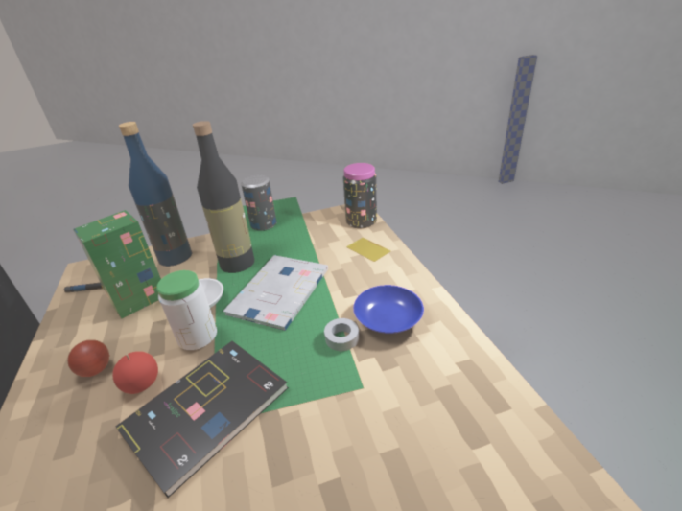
Is the distance from the camera to the ball seen at column 88, row 358 smaller than the distance from the camera to the jar seen at column 360, row 195? (yes/no)
Answer:
Yes.
What depth does the camera see the box seen at column 121, row 262 at?
Answer:
Approximately 687 mm.
Compare the depth of the surface at column 385, row 205 and the book seen at column 199, row 415; which is closer to the camera?
Answer:
The book seen at column 199, row 415.
Compute the depth of the surface at column 539, row 418 in camera coordinates.
Answer:
Approximately 520 mm.
